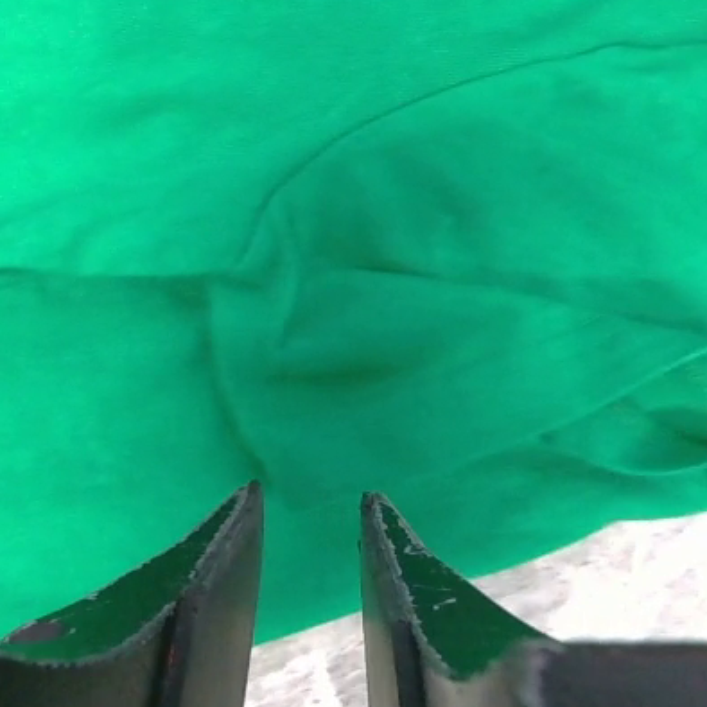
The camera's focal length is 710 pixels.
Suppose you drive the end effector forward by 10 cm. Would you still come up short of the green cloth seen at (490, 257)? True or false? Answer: false
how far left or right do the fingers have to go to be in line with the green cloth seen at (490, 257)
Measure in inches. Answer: right by 1.8 in
